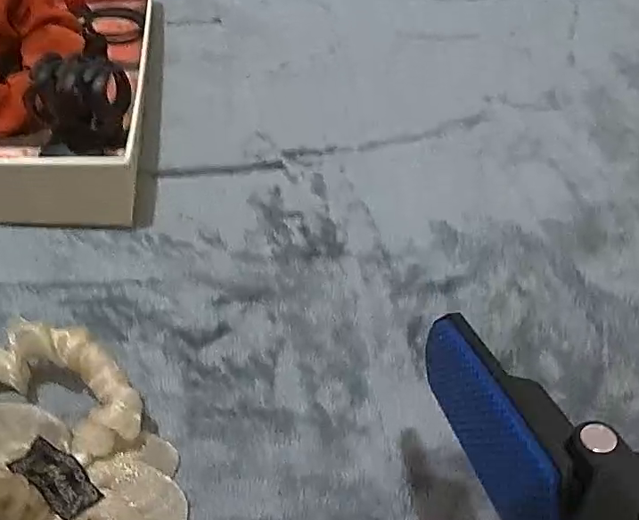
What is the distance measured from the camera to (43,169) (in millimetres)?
182

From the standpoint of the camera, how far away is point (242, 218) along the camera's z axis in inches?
9.19

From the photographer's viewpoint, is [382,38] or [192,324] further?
[382,38]

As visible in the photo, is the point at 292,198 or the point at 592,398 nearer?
the point at 592,398

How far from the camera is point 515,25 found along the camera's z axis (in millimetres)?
406

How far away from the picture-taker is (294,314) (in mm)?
203

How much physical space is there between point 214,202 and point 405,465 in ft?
0.448

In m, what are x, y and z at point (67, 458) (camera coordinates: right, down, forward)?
(-0.066, 0.058, 0.135)

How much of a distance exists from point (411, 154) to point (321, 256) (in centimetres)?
9.1

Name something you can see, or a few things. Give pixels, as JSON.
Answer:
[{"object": "cream satin flower hair tie", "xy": [61, 477]}]

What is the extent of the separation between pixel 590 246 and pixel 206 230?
0.596 ft

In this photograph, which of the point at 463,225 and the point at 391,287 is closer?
the point at 391,287

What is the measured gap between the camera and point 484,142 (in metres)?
0.299

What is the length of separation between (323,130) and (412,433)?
0.557 feet

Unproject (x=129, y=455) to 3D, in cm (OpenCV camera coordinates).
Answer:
(-5.1, 5.8, 14.5)

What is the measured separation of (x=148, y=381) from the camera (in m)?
0.173

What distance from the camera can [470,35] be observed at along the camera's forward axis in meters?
0.397

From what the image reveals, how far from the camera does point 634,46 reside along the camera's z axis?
354mm
